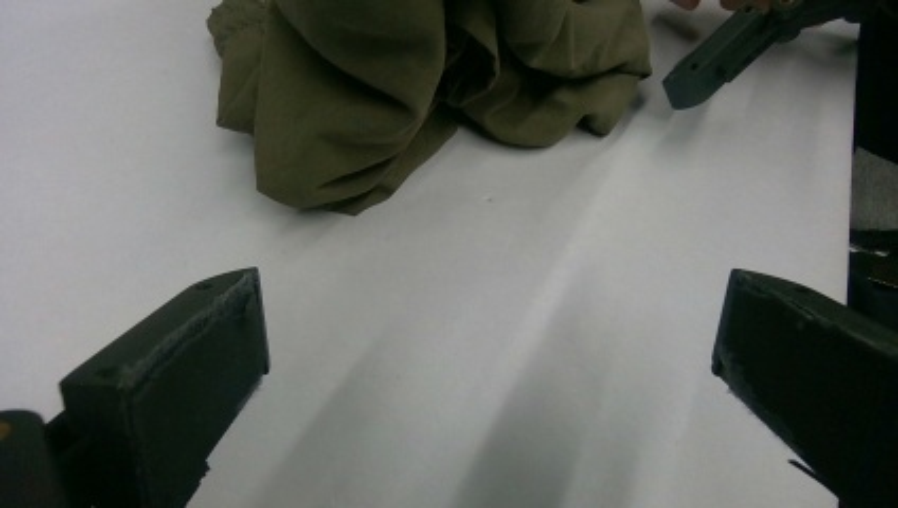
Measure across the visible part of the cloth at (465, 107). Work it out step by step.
Physical size: about 16.2 cm
Edge pixels: (219, 107), (627, 107)
Apparent size = 627 - 219 = 408 px
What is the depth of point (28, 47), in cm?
17.8
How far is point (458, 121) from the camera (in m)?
0.20
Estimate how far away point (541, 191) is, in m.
0.18
